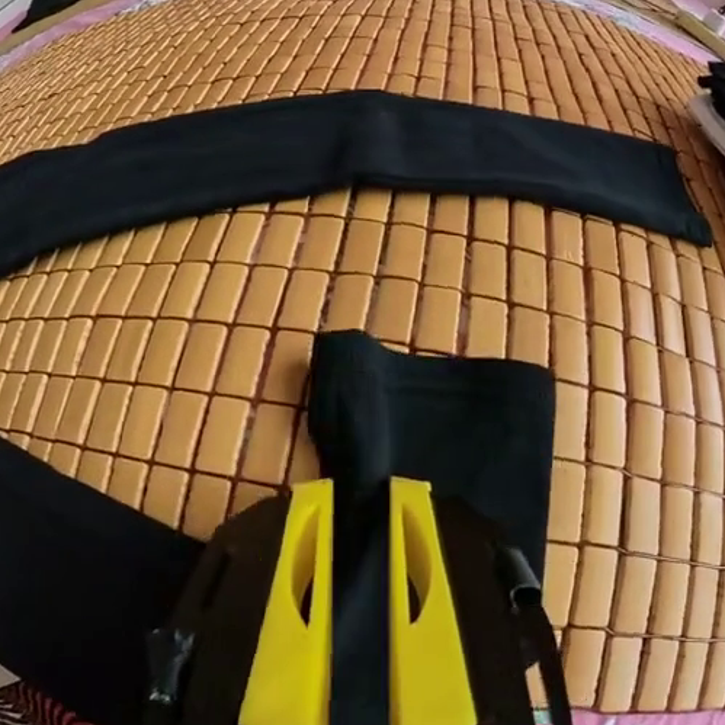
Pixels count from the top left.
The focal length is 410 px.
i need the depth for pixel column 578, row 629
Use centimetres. 15.3 cm
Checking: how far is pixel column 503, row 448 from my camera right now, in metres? 0.188 m
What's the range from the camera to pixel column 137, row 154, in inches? 12.2 in
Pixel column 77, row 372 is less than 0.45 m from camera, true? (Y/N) Y
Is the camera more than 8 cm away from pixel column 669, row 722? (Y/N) Y
